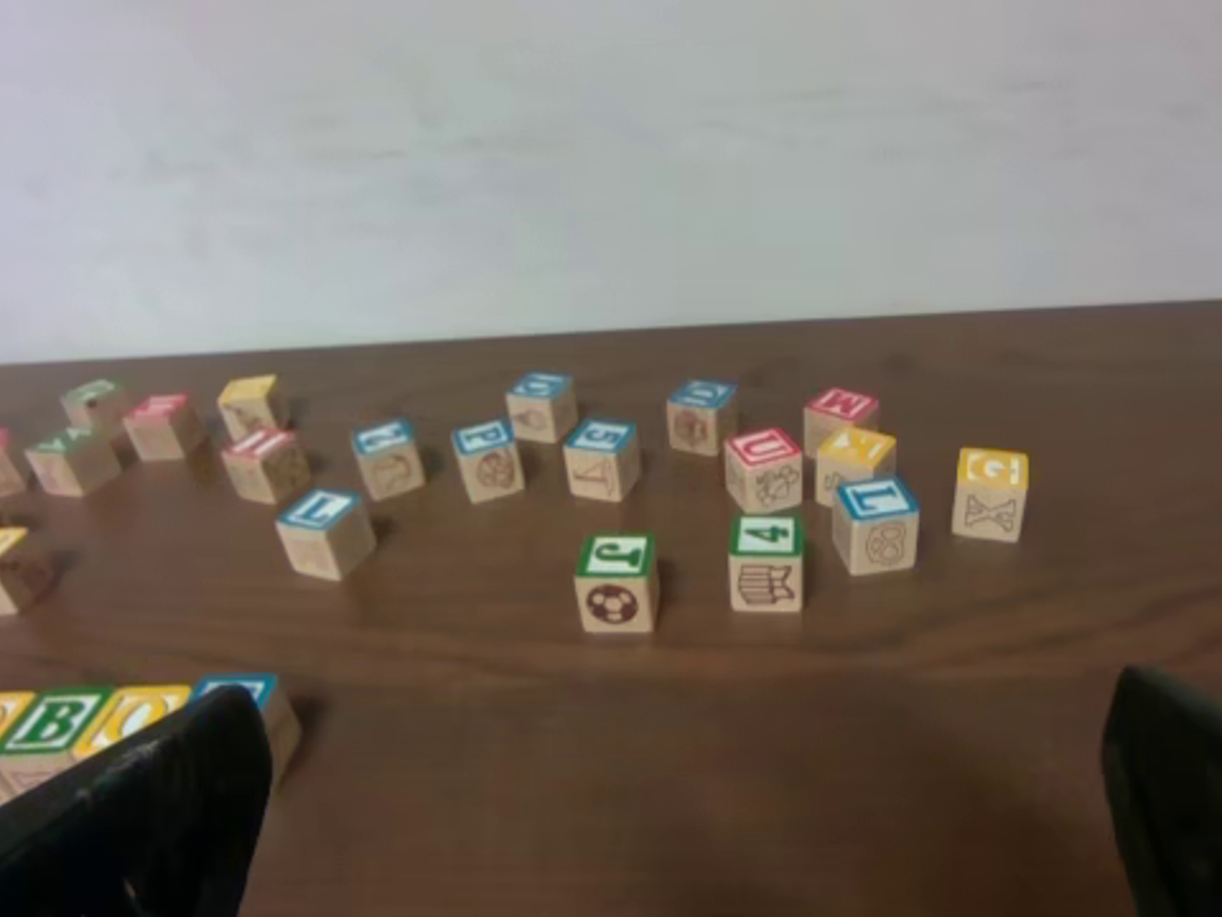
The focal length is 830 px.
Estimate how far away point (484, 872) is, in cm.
26.2
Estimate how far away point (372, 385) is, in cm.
58.3
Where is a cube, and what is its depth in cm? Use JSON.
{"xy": [617, 574], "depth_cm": 33.6}
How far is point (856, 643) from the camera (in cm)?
33.4
